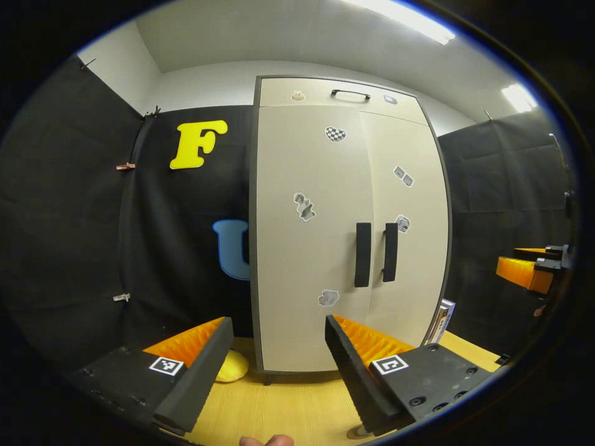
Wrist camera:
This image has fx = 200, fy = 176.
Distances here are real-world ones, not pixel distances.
Euclidean the spot at pixel (352, 151)–the spot at pixel (334, 214)	16.6 cm
the spot at pixel (181, 293) / the spot at pixel (331, 168) distance	84.9 cm
extra depth of the spot at pixel (157, 101) over the spot at pixel (334, 214)	38.3 cm
camera-to-spot at pixel (331, 168) distance	38.9 cm
the spot at pixel (181, 293) range from camera	73.9 cm
depth of the spot at pixel (352, 151)	39.8 cm
direct distance the spot at pixel (145, 126)–the spot at pixel (157, 101)	26.8 cm
